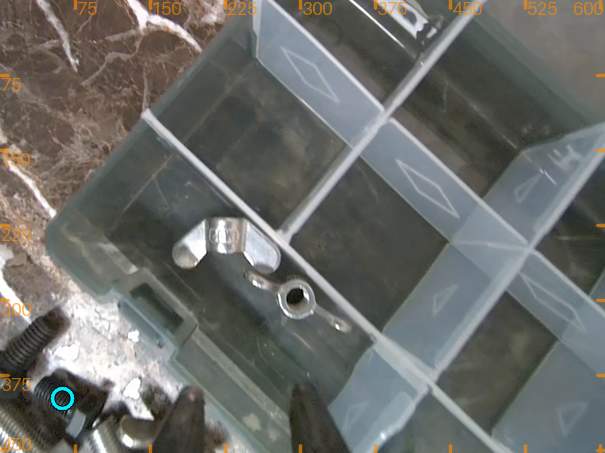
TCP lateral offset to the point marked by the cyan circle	Left: 90 mm
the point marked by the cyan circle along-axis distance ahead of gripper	57 mm
